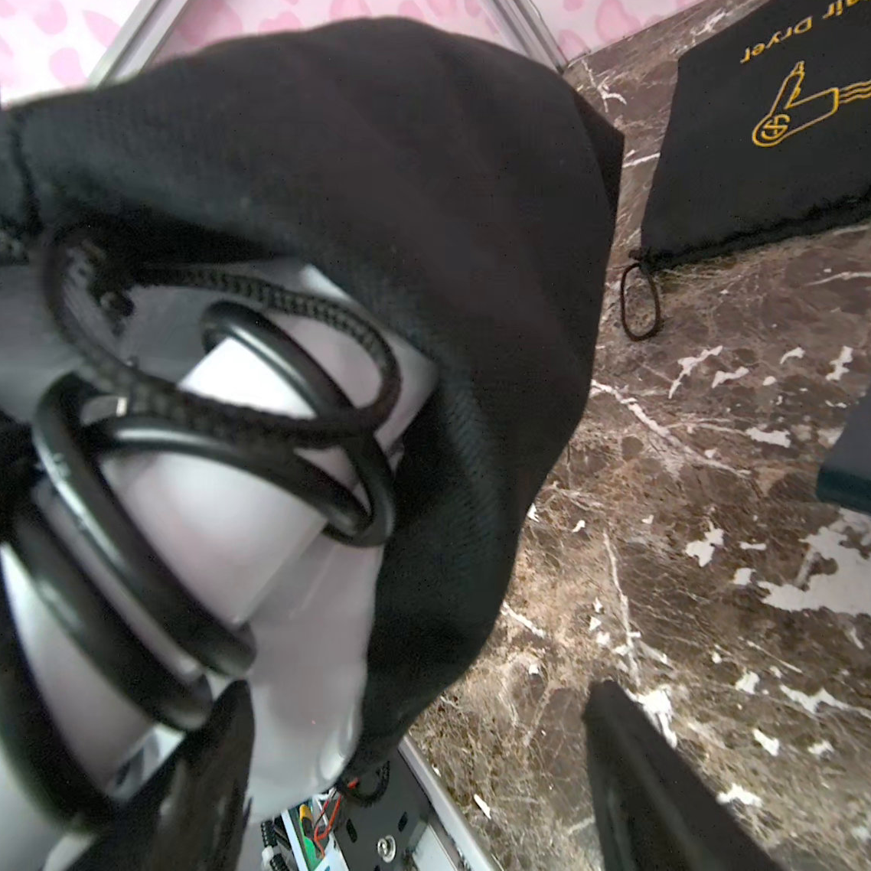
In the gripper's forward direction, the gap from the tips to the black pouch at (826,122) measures 33.5 centimeters.
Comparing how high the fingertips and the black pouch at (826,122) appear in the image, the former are lower.
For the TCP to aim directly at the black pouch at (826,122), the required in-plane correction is 27.6 centimeters right and 9.7 centimeters up.
